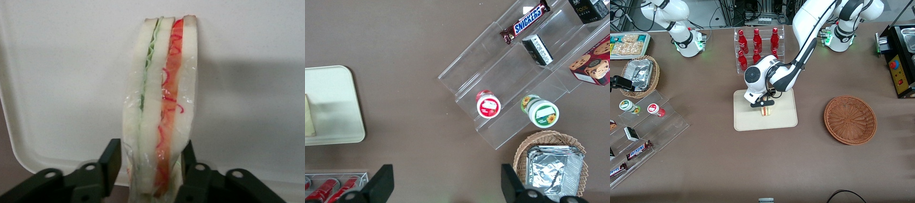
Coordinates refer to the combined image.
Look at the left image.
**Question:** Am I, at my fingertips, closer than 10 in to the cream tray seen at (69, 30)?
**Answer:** yes

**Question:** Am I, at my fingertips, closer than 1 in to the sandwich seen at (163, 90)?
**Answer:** no

